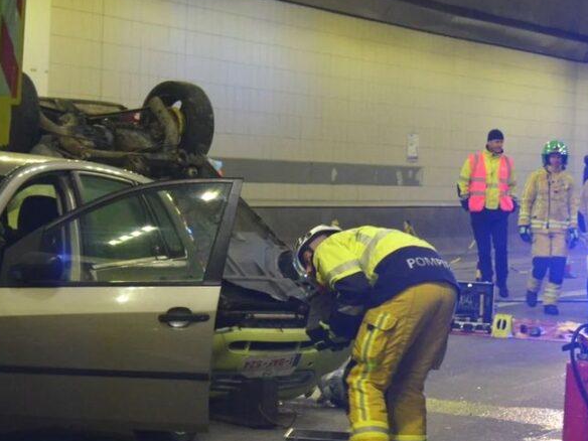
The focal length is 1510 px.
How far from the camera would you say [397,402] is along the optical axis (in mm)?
7794

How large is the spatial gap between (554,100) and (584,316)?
17.0m

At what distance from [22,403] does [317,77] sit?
17760 mm

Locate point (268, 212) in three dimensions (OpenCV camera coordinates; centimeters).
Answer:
(-40, -12, 2369)

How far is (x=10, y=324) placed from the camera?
25.9 feet

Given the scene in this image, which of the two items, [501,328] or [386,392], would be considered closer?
[386,392]

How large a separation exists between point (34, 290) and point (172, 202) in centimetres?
130

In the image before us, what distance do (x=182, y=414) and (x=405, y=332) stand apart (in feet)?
4.19

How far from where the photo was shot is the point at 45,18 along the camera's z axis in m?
19.3

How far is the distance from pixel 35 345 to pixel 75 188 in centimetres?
124

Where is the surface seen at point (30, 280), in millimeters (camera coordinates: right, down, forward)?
(-1389, 317, 8037)

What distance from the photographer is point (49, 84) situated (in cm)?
1949

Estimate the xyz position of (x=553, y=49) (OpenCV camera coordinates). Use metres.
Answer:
(5.58, -3.68, 32.48)

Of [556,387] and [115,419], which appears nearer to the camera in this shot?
[115,419]

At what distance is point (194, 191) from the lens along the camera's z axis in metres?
8.84

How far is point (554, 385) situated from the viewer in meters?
11.9

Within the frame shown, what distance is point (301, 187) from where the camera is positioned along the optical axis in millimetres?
24761

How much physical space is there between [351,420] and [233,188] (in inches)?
70.6

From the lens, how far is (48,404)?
7935 millimetres

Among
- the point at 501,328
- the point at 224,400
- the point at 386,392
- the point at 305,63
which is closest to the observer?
the point at 386,392

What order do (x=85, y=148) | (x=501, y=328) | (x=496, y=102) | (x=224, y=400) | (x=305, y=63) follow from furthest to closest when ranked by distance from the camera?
(x=496, y=102), (x=305, y=63), (x=501, y=328), (x=85, y=148), (x=224, y=400)

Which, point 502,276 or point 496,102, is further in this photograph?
point 496,102

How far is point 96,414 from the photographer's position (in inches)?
314
